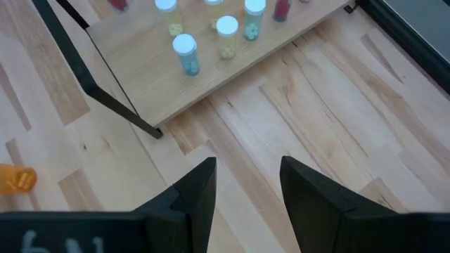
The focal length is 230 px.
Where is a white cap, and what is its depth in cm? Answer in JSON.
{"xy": [227, 25], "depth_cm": 27.7}
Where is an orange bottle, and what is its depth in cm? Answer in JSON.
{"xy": [17, 176], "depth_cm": 31.0}
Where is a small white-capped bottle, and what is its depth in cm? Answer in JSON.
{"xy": [172, 23], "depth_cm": 31.8}
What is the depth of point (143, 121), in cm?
27.0
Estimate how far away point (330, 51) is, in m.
0.389
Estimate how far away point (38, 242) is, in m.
0.036
